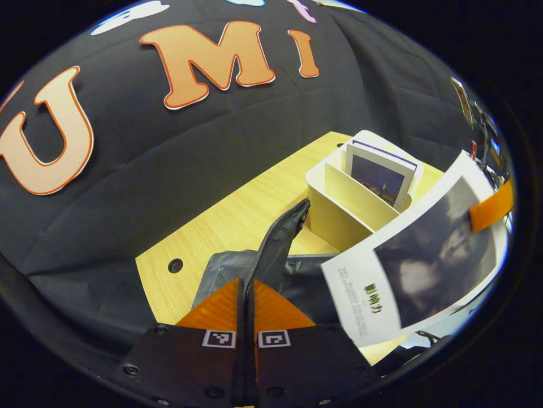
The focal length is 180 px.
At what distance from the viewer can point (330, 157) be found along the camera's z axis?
1.449ft

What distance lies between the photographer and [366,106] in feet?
3.140

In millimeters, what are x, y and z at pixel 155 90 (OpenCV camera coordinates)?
(-256, -313, 281)

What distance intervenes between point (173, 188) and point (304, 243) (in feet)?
1.415

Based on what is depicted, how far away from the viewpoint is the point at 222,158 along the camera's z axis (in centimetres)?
55.3

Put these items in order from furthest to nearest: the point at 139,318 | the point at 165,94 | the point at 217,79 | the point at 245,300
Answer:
the point at 139,318, the point at 217,79, the point at 165,94, the point at 245,300

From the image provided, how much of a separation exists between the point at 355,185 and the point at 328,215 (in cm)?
11.2

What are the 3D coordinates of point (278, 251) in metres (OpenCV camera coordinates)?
(0.007, 0.052, 0.169)

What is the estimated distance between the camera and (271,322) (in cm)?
7.8

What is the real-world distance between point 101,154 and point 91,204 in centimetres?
16.5

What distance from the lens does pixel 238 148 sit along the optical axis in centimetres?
57.9

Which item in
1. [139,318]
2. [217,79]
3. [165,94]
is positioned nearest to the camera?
[165,94]

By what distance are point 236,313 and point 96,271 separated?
27.79 inches

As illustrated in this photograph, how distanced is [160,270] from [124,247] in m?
0.164

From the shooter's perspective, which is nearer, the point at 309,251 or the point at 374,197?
the point at 374,197

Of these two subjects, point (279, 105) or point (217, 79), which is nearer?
point (217, 79)

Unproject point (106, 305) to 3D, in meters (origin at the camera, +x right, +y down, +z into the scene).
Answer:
(-0.655, 0.488, 0.383)

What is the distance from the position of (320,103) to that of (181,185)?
0.799 metres

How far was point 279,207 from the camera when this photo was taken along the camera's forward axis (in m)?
0.605

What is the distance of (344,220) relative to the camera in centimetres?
36.7

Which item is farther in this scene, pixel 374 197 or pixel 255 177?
pixel 255 177

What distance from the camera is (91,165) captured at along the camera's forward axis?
0.259 m

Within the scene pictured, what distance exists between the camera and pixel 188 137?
16.84 inches
